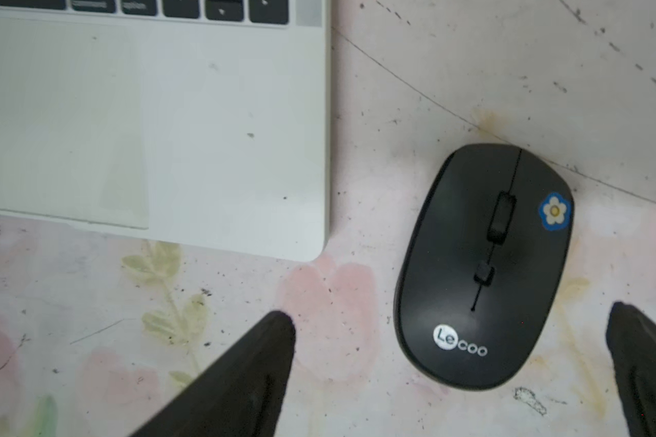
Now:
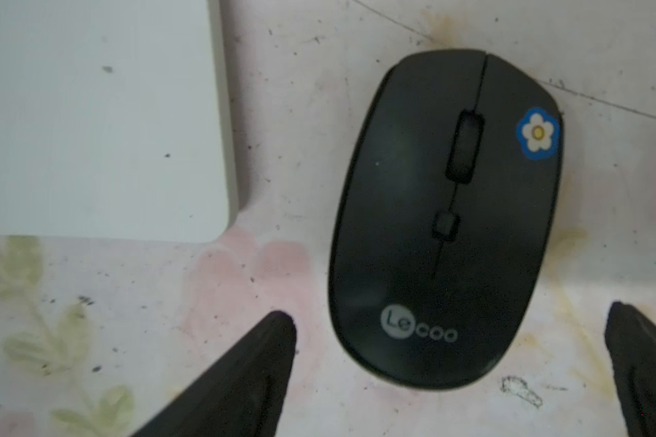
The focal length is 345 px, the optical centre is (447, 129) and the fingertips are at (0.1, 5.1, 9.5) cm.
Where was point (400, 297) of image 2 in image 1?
[448, 320]
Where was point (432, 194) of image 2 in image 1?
[475, 249]
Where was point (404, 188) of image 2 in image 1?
[456, 243]
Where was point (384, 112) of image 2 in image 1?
[444, 187]
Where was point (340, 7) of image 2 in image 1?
[414, 101]
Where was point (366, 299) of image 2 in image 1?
[424, 319]
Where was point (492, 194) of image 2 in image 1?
[518, 252]
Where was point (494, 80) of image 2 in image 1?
[525, 170]
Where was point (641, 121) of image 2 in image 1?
[636, 202]
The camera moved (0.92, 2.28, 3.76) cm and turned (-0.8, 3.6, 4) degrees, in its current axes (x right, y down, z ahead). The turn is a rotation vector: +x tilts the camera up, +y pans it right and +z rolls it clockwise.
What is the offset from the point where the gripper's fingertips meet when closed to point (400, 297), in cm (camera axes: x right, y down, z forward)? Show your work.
Match in image 1: (448, 320)
Lens distortion: small
With the camera's turn undone = (448, 320) rotated by (0.8, -3.6, -4) degrees = (439, 314)
Parallax in x = 439 − 400 = 39 px
Pixels from centre = 439 − 447 = -8 px
Depth = (focal length × move right − pixels from centre × move ahead) / parallax = (345 × 0.92 − (-8) × 3.76) / 39 = (317.4 − (-30.08)) / 39 = 347.48 / 39 = 8.9 cm
Right of the camera ≈ -1.2 cm
Down from the camera ≈ 4.0 cm
Offset = (right, down, depth) − fingertips = (-1.2, 4.0, 8.9) − (0.1, 5.1, 9.5) = (-1.3, -1.1, -0.6) cm
Is that point where the fingertips would close? maybe
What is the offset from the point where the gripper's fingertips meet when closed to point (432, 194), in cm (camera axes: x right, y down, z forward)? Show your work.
Match in image 1: (475, 249)
Lens distortion: small, but non-square pixels can throw off triangulation
Depth ≈ 9.1 cm
Right of the camera = (x − centre x) × depth / focal length = (432 − 447) × 9.1 / 345 = -0.4 cm
Down from the camera = (y − centre y) × depth / focal length = (194 − 129) × 9.1 / 345 = 1.7 cm
Offset = (right, down, depth) − fingertips = (-0.4, 1.7, 9.1) − (0.1, 5.1, 9.5) = (-0.5, -3.4, -0.4) cm
Is that point where the fingertips would close? no
